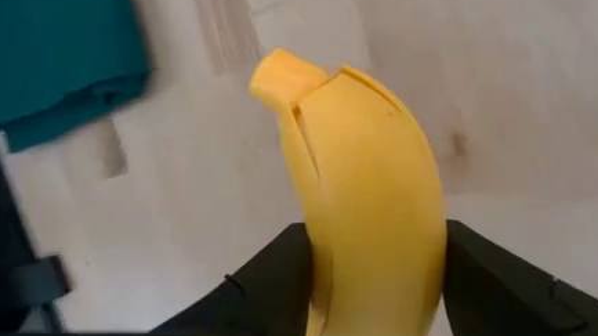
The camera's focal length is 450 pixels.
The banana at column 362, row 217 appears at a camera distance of 9.3 cm.
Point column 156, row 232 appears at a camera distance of 25.0 cm.
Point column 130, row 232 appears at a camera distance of 25.7 cm.
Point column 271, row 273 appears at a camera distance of 7.6 cm.
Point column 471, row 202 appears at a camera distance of 18.3 cm.
